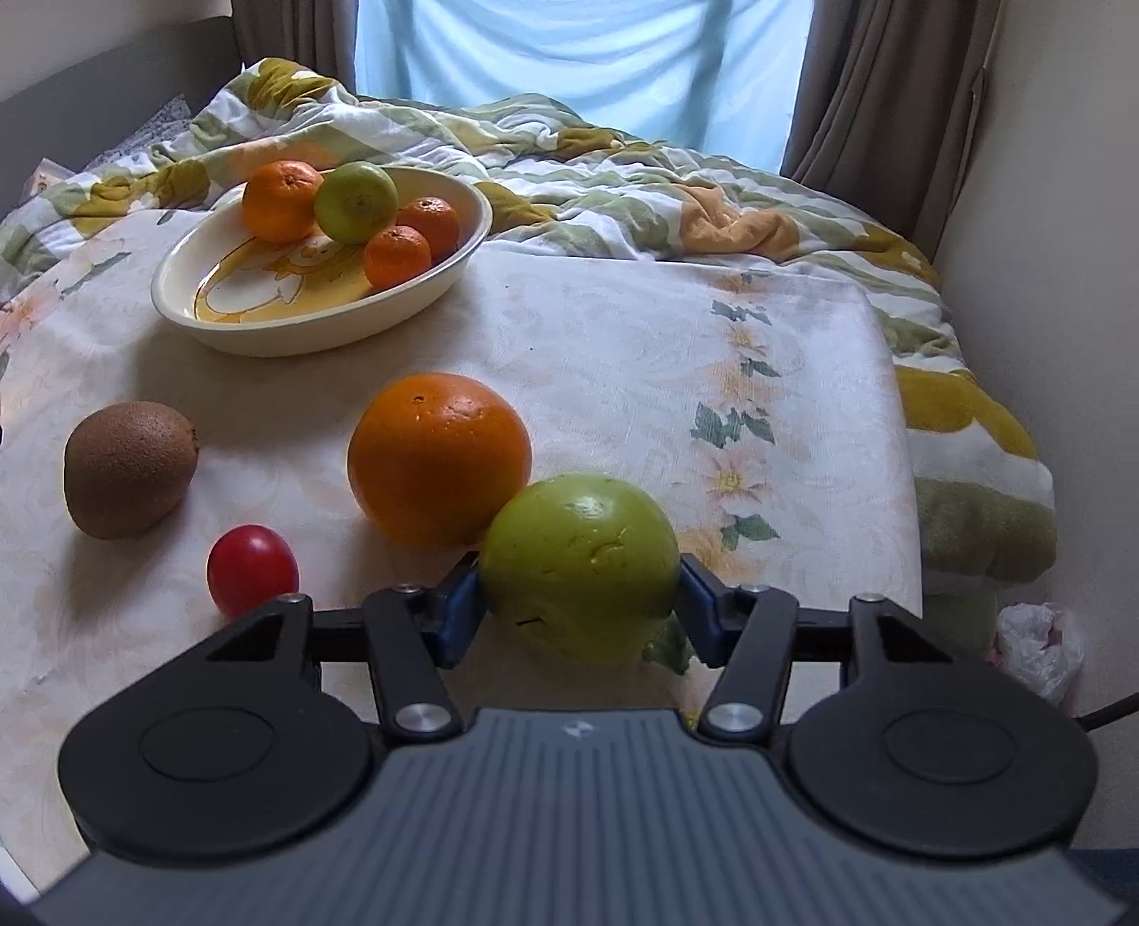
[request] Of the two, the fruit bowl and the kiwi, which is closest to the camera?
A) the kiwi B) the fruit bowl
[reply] A
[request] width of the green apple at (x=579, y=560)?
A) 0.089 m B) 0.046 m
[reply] B
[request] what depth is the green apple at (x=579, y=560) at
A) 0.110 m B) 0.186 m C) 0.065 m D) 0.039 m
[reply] A
